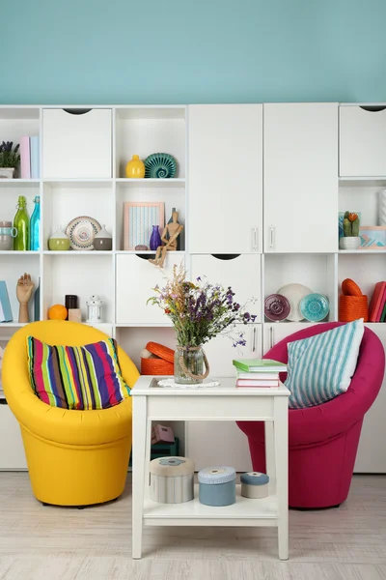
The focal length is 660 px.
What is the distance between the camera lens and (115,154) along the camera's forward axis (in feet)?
13.2

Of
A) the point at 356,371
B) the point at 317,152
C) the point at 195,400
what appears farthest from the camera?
the point at 317,152

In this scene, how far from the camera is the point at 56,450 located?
3242mm

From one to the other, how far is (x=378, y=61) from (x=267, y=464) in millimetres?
2680

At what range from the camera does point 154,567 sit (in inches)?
102

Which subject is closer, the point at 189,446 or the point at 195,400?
the point at 195,400

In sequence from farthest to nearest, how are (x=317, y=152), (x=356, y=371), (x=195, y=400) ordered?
(x=317, y=152)
(x=356, y=371)
(x=195, y=400)

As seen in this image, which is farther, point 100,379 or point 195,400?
point 100,379

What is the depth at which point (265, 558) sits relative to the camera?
2.69m

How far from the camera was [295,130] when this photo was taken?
155 inches

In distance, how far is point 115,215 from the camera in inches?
159

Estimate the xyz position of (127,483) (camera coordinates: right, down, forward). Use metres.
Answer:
(-0.37, 1.09, 3.74)

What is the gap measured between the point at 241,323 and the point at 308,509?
1.16m

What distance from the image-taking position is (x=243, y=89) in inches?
168

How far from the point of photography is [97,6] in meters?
4.30

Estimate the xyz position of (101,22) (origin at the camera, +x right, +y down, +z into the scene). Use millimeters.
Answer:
(-589, -1725, 4297)

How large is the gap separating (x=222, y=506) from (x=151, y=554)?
35 centimetres

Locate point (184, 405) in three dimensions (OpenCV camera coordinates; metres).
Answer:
(-0.03, 0.46, 2.68)

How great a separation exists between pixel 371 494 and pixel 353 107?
2.22m

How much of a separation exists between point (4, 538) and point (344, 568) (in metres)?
1.44

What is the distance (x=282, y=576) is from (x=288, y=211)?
2128mm

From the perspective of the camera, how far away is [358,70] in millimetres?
4273

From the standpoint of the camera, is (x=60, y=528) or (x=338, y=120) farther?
(x=338, y=120)
